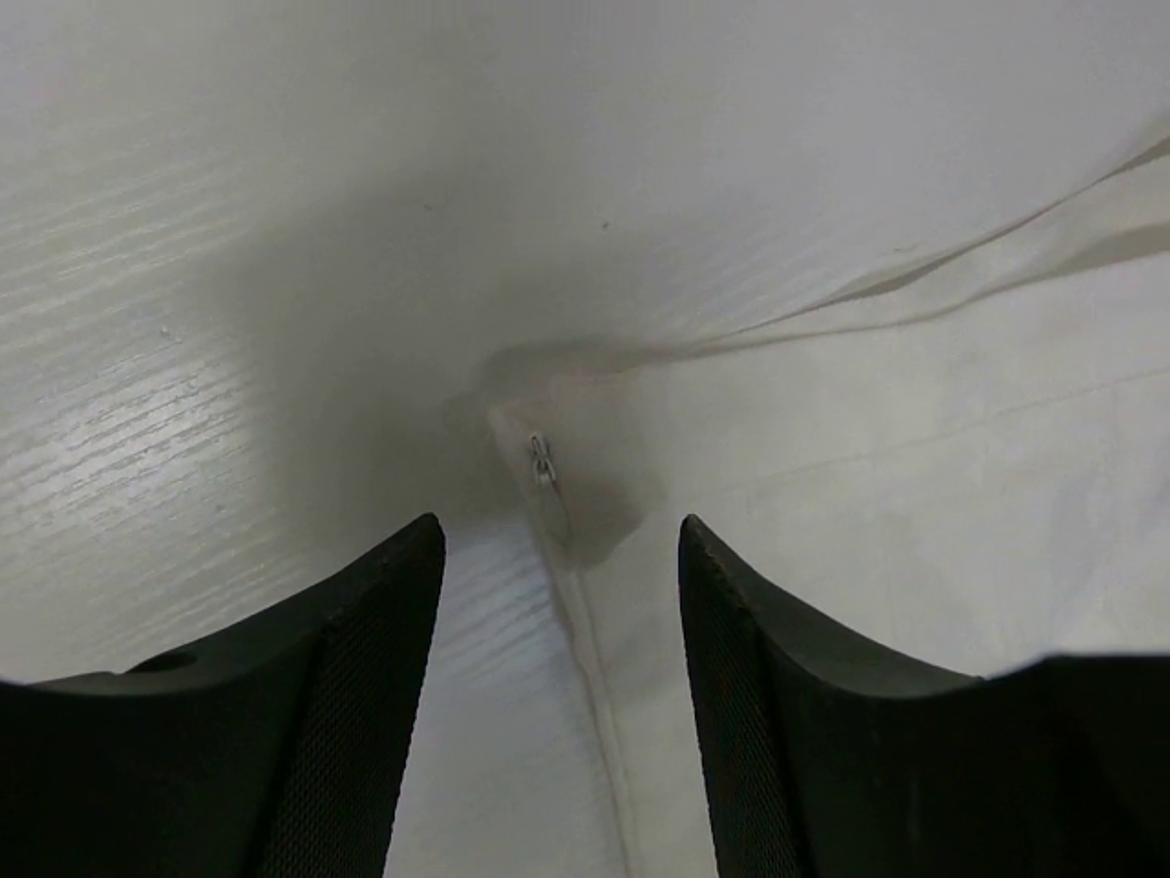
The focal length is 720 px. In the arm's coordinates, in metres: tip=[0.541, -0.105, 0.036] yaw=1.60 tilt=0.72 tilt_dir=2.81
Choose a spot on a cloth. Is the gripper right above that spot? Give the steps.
Cloth: pixel (936, 452)
Where the gripper would land: (538, 504)
Error right in the image: about 0.109 m
Error up in the image: about 0.006 m
Image right, in the arm's axes = (cos(yaw), sin(yaw)) = (cos(1.60), sin(1.60)) = (-0.029, 1.000)
Image up, in the arm's axes = (-sin(yaw), cos(yaw)) = (-1.000, -0.029)
Move = error right * image right + error up * image up = 0.109 * (-0.029, 1.000) + 0.006 * (-1.000, -0.029) = (-0.009, 0.109) m
Target = tip + move = (0.541, -0.105) + (-0.009, 0.109) = (0.532, 0.004) m
Length of the move = sqrt((-0.009)^2 + 0.109^2) = 0.109 m
Lined up (within 0.02 m)? 0.109 >= 0.02, so no
